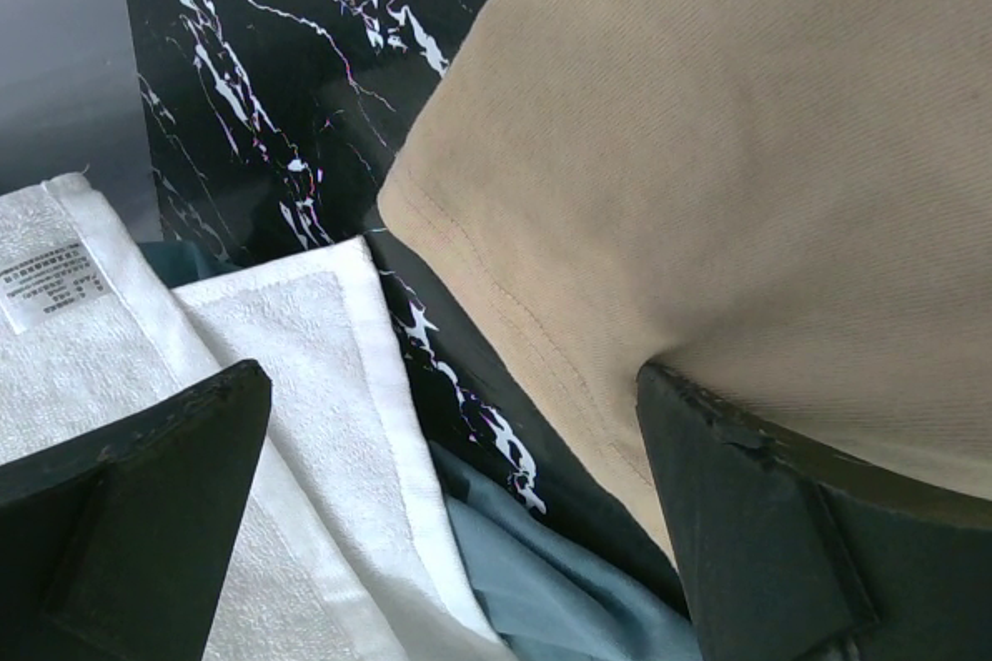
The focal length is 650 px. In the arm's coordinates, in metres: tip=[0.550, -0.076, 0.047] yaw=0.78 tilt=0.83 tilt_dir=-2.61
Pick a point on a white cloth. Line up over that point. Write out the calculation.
White cloth: at (24, 377)
Where the gripper would land: (531, 324)
Offset right in the image ≈ -0.147 m
Offset up in the image ≈ -0.062 m
Image right, in the arm's axes = (cos(yaw), sin(yaw)) = (cos(0.78), sin(0.78)) = (0.711, 0.703)
Image up, in the arm's axes = (-sin(yaw), cos(yaw)) = (-0.703, 0.711)
Move = offset right × image right + offset up × image up = -0.147 × (0.711, 0.703) + (-0.062) × (-0.703, 0.711) = (-0.061, -0.147) m
Goal = tip + move = (0.550, -0.076) + (-0.061, -0.147) = (0.489, -0.223) m
Length of the move = √((-0.061)² + (-0.147)²) = 0.159 m
Lined up before the move (within 0.02 m)? 0.159 ≥ 0.02, so no
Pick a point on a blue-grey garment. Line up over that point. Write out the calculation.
Blue-grey garment: at (576, 618)
Where the gripper would land: (531, 324)
Offset right in the image ≈ 0.036 m
Offset up in the image ≈ -0.092 m
Image right, in the arm's axes = (cos(yaw), sin(yaw)) = (cos(0.78), sin(0.78)) = (0.711, 0.703)
Image up, in the arm's axes = (-sin(yaw), cos(yaw)) = (-0.703, 0.711)
Move = offset right × image right + offset up × image up = 0.036 × (0.711, 0.703) + (-0.092) × (-0.703, 0.711) = (0.090, -0.040) m
Goal = tip + move = (0.550, -0.076) + (0.090, -0.040) = (0.640, -0.116) m
Length of the move = √(0.090² + (-0.040)²) = 0.098 m
Lined up before the move (within 0.02 m)? 0.098 ≥ 0.02, so no
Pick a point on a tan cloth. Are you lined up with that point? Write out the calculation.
Tan cloth: at (698, 149)
Where the gripper would land: (531, 324)
Offset right in the image ≈ 0.030 m
Offset up in the image ≈ 0.059 m
Image right, in the arm's axes = (cos(yaw), sin(yaw)) = (cos(0.78), sin(0.78)) = (0.711, 0.703)
Image up, in the arm's axes = (-sin(yaw), cos(yaw)) = (-0.703, 0.711)
Move = offset right × image right + offset up × image up = 0.030 × (0.711, 0.703) + 0.059 × (-0.703, 0.711) = (-0.020, 0.063) m
Goal = tip + move = (0.550, -0.076) + (-0.020, 0.063) = (0.530, -0.013) m
Length of the move = √((-0.020)² + 0.063²) = 0.066 m
Lined up (within 0.02 m)? 0.066 ≥ 0.02, so no
